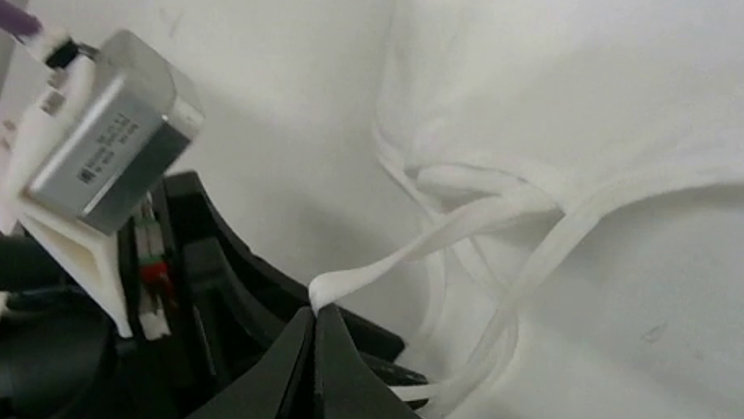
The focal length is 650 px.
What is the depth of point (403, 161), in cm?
29.4
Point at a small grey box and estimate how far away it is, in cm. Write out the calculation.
Pixel: (134, 128)
Endpoints: (81, 219), (164, 59)
Size in pixels = sqrt((164 - 81)^2 + (219 - 59)^2) = 180 px
Physical size: about 4.6 cm
Distance from the camera = focal length * physical size / size in pixels = 650 * 4.6 / 180 = 16.6 cm
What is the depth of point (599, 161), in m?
0.233
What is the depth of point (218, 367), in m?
0.190
